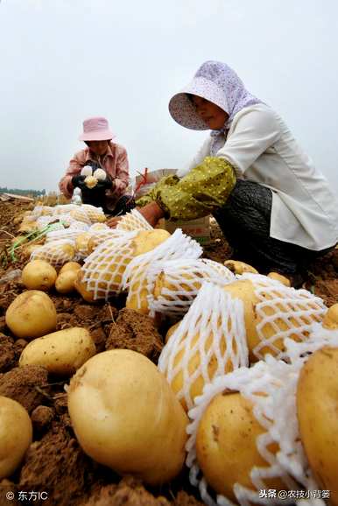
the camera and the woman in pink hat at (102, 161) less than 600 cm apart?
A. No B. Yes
B. Yes
